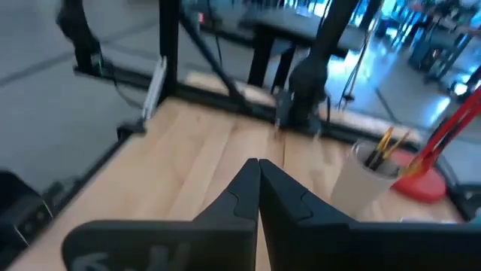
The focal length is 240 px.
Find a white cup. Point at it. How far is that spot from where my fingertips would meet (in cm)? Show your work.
Where the fingertips would meet: pixel (261, 179), depth ≈ 10.9 cm
White cup: pixel (361, 184), depth ≈ 40.0 cm
Forward = object depth - fingertip depth = 40.0 - 10.9 = 29.1 cm
Right of the fingertips ≈ 19.4 cm
Down from the fingertips ≈ 5.8 cm
Straight-line distance = sqrt(forward^2 + right^2 + down^2) = sqrt(29.1^2 + 19.4^2 + 5.8^2) = 35.5 cm
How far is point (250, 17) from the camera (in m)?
1.053
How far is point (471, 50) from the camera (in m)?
4.048
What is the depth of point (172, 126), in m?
0.575
